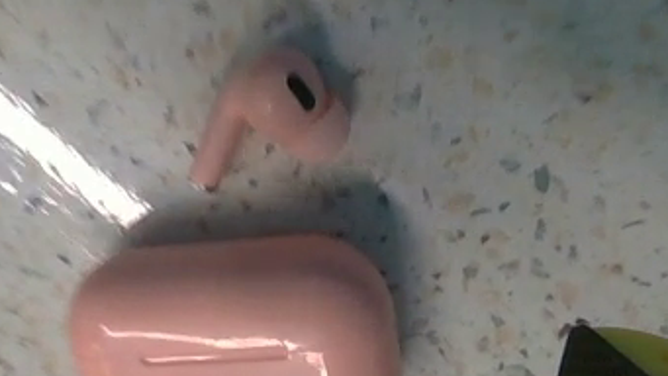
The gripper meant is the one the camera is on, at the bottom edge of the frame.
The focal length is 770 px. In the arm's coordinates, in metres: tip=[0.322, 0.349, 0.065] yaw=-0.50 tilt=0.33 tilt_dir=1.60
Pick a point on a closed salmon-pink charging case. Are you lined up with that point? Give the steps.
Closed salmon-pink charging case: pixel (234, 357)
Where the gripper would land: (300, 230)
Gap right in the image ~ -0.010 m
Gap up in the image ~ -0.019 m
Image right, in the arm's axes = (cos(yaw), sin(yaw)) = (cos(-0.50), sin(-0.50)) = (0.878, -0.479)
Image up, in the arm's axes = (-sin(yaw), cos(yaw)) = (0.479, 0.878)
Move = gap right * image right + gap up * image up = -0.010 * (0.878, -0.479) + (-0.019) * (0.479, 0.878) = (-0.018, -0.012) m
New position = tip + move = (0.322, 0.349) + (-0.018, -0.012) = (0.304, 0.337) m
Length of the move = sqrt((-0.018)**2 + (-0.012)**2) = 0.022 m
Lined up (within 0.02 m)? 0.022 >= 0.02, so no
